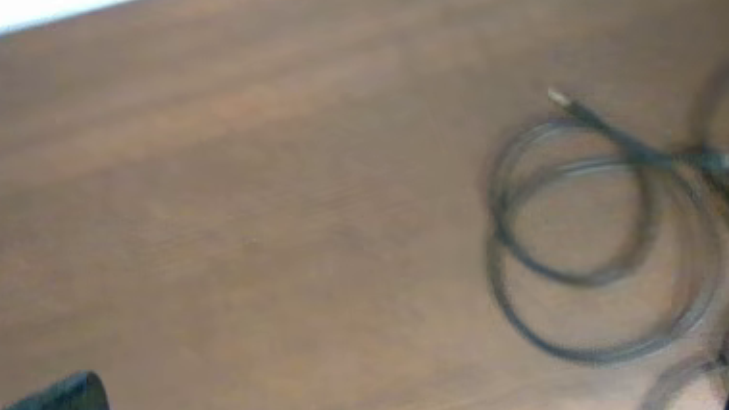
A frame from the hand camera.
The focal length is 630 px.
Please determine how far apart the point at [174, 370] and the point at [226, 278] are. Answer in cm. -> around 7.6 cm
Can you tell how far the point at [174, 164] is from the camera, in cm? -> around 51.7 cm
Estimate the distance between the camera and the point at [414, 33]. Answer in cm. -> around 52.4 cm
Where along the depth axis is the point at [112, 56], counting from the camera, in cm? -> around 54.6 cm
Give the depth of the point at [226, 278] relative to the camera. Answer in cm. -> around 49.0 cm
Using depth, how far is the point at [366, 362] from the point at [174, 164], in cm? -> around 22.1 cm
